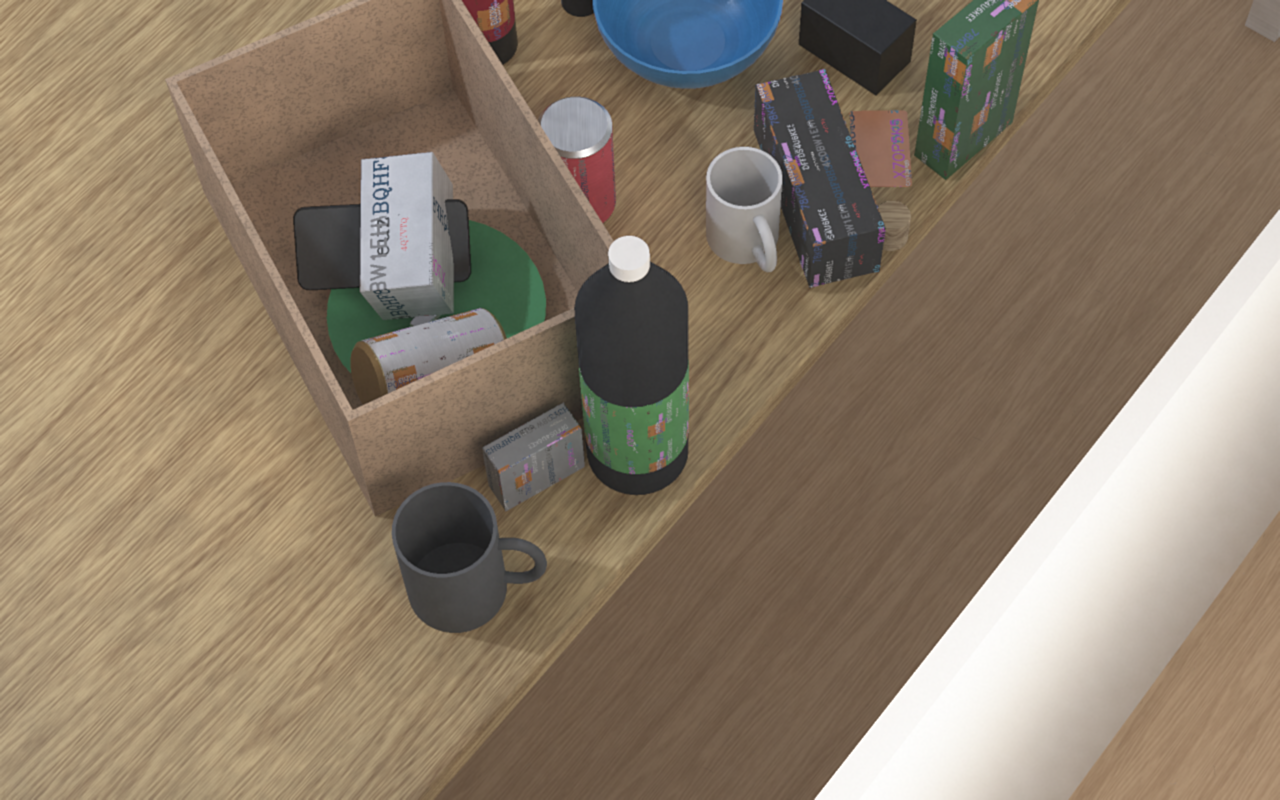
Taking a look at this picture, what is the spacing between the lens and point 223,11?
6.970 ft

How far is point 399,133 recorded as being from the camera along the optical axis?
6.712ft

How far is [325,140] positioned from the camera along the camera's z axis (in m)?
2.037

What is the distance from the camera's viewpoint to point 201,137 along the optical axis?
1842mm

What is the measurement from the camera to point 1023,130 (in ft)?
10.401

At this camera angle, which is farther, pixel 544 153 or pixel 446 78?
pixel 446 78

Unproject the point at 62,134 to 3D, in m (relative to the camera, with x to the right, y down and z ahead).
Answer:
(-0.543, -0.250, 2.056)

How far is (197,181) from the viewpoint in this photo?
202.7cm

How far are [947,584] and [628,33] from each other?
1.029 m

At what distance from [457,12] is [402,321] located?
0.275 m

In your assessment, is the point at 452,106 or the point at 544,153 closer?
the point at 544,153

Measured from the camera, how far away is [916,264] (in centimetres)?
306.2

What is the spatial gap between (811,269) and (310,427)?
0.460 meters

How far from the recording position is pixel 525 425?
5.951 feet

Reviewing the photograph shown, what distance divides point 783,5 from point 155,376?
2.286 ft

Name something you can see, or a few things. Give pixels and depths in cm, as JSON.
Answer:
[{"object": "bottle", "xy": [634, 370], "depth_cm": 167.4}, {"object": "cylinder", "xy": [895, 224], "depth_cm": 194.8}]

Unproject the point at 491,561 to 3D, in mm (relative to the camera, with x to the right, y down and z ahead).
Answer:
(-118, 128, 1731)
